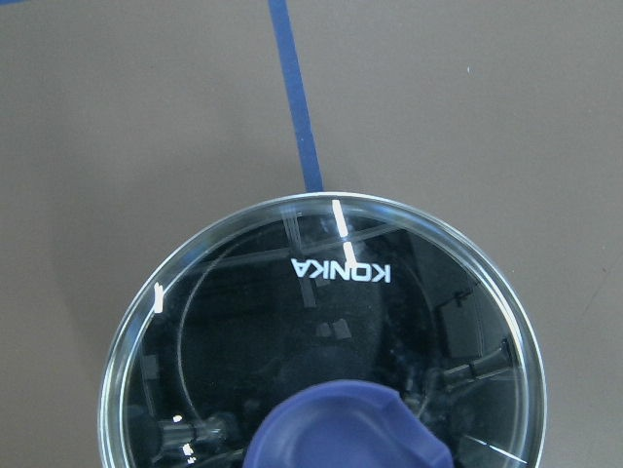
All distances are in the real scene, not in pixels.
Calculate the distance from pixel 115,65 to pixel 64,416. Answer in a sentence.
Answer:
I get 20.1 centimetres.
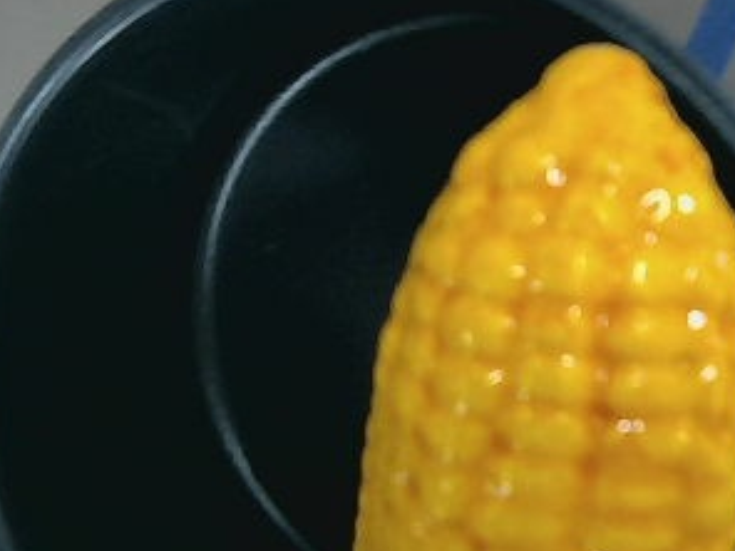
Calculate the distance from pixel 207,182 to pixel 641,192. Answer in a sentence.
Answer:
I get 15.9 centimetres.
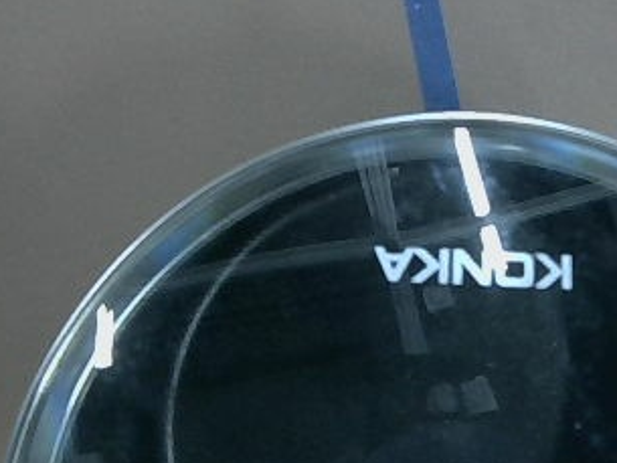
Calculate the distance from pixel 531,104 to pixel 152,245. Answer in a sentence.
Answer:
I get 11.5 centimetres.
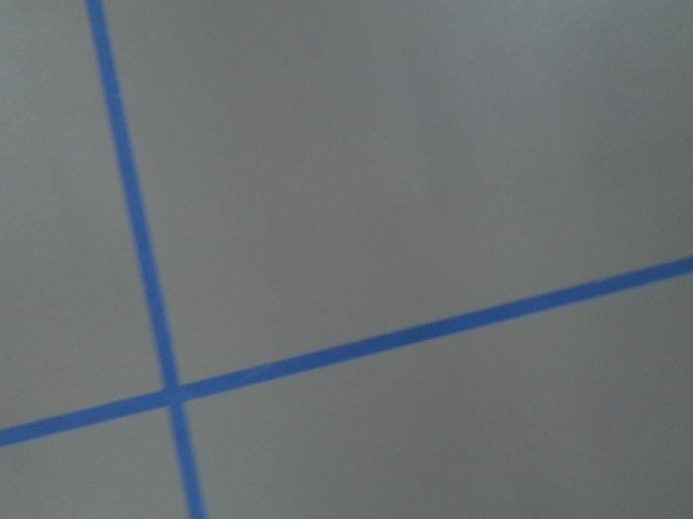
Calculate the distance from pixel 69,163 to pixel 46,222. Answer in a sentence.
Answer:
I get 3.9 centimetres.
